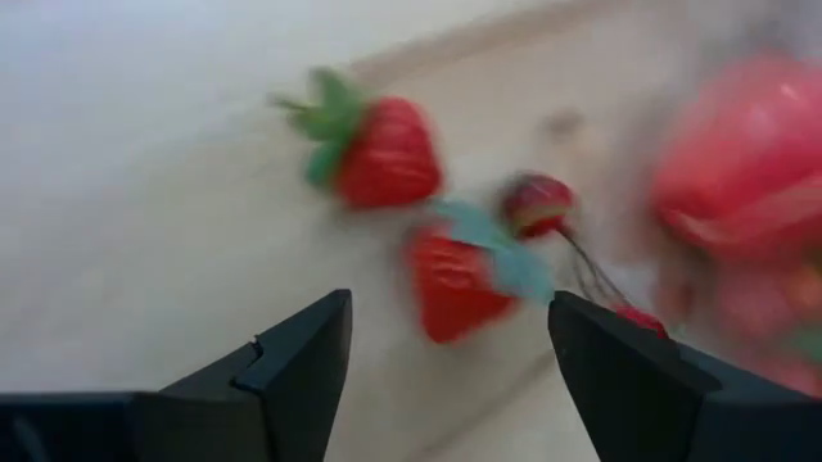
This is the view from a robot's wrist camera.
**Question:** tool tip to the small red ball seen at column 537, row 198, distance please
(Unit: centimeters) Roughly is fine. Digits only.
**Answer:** 4

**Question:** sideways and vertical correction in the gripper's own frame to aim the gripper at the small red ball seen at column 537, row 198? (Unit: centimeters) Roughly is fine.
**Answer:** right: 3, up: 2

